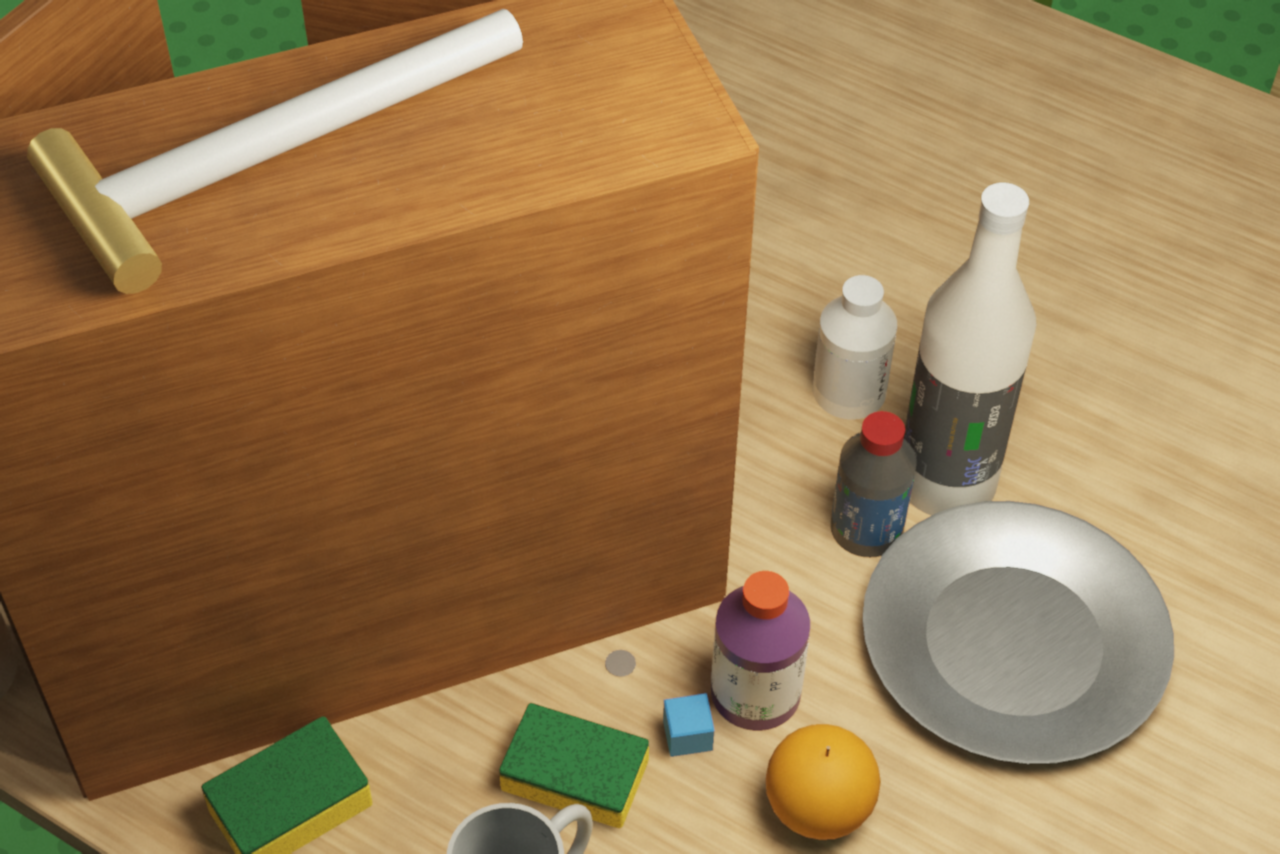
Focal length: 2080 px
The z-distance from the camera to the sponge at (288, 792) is 4.5 feet.
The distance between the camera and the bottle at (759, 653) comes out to 4.5 feet.
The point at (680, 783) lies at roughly 4.6 feet from the camera.
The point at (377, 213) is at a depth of 3.7 feet.
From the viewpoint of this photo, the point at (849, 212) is 5.7 feet away.
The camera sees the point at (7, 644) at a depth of 4.7 feet.
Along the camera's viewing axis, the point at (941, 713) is 4.7 feet out.
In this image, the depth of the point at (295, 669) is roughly 4.5 feet.
